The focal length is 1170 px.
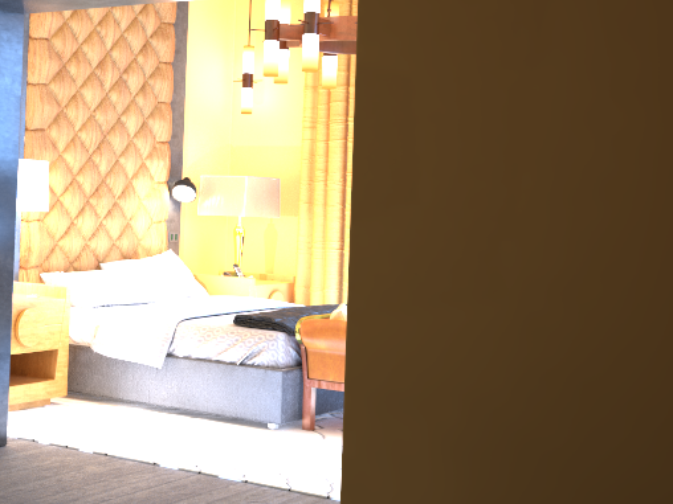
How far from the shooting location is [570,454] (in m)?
3.14

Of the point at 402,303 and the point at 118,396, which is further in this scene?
the point at 118,396

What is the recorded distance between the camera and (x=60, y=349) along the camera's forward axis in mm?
6758

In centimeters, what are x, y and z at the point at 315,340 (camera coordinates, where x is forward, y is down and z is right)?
(633, 47, -11)

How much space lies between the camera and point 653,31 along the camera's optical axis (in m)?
3.02

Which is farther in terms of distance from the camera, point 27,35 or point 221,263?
point 221,263

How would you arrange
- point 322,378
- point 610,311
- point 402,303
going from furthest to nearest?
point 322,378, point 402,303, point 610,311

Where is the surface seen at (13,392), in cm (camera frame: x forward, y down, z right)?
(644, 78, -179)

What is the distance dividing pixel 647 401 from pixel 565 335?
0.85ft

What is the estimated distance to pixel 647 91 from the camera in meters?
3.03

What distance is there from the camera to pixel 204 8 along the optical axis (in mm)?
8996

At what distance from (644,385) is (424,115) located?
3.04 ft

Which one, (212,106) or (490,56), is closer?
(490,56)

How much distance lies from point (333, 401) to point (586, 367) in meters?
3.78

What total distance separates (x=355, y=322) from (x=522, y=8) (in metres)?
1.00

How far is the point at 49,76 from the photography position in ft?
24.3

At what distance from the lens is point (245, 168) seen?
9339 mm

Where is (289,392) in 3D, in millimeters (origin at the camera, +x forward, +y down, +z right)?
(6373, 753, -256)

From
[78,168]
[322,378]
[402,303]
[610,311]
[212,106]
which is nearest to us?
[610,311]

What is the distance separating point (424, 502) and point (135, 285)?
4.56 m

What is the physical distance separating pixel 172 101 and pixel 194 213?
93cm

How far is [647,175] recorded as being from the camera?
3.03 m

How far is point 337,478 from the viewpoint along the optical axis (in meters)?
5.33
